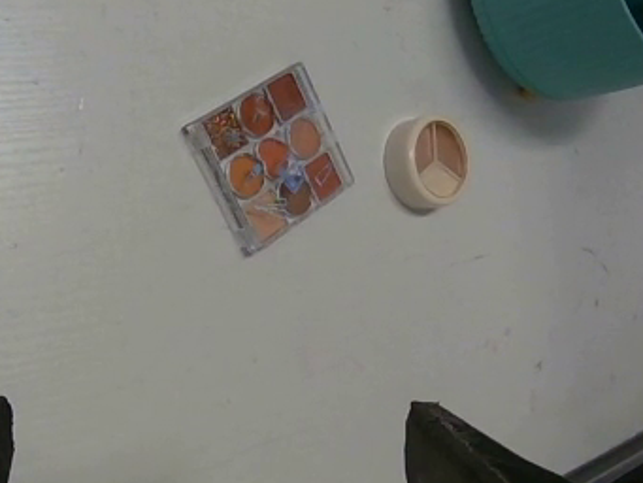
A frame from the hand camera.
How far must you still advance to be level with the palette @ x=268, y=159, in cm?
Answer: 20
Does the direction the gripper faces take it within 4 cm of the palette @ x=268, y=159?
Answer: no
